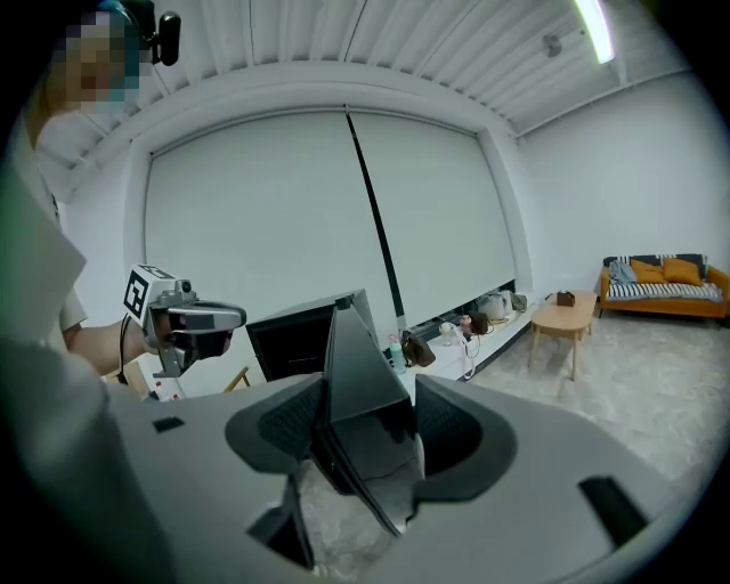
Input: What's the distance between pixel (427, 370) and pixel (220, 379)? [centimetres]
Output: 145.1 centimeters.
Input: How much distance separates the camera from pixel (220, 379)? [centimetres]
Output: 87.9 centimeters.
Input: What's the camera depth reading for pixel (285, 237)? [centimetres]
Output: 103.7 centimeters.
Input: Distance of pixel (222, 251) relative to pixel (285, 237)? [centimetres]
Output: 42.9 centimeters.
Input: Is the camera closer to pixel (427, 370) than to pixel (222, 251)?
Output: No.
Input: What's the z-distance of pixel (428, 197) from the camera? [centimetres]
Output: 137.2 centimeters.
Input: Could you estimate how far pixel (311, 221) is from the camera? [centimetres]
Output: 109.0 centimeters.
